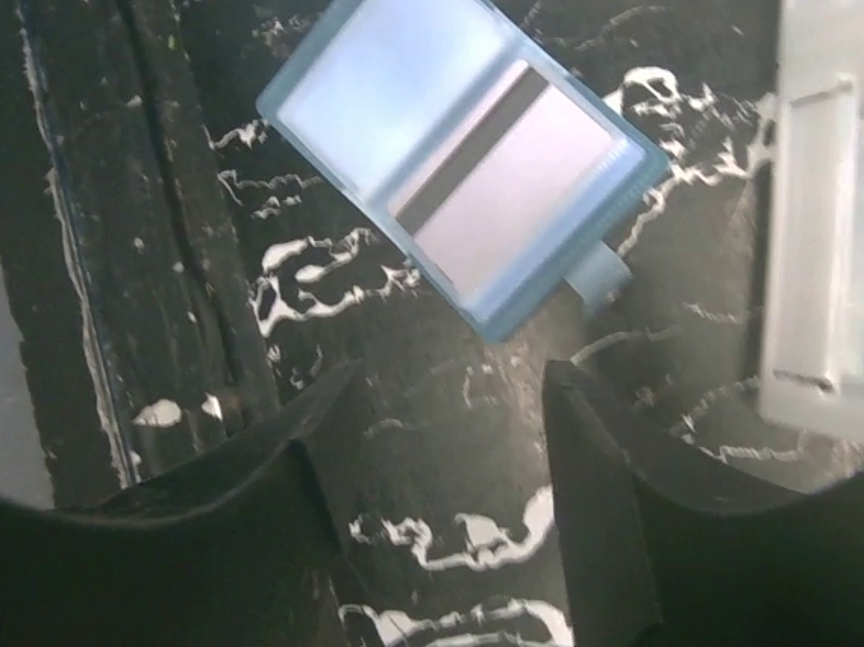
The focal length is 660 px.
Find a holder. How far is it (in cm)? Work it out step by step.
Position in the image: (457, 162)
Opposite edges: (320, 22), (618, 283)
Apparent size = √((618 − 320)² + (283 − 22)²) = 396 px
Actual size ≈ 17.2 cm
Depth = focal length × actual size ÷ apparent size = 660 × 17.2 ÷ 396 = 28.7 cm
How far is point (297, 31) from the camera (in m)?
0.318
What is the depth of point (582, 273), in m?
0.268
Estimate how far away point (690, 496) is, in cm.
7.0
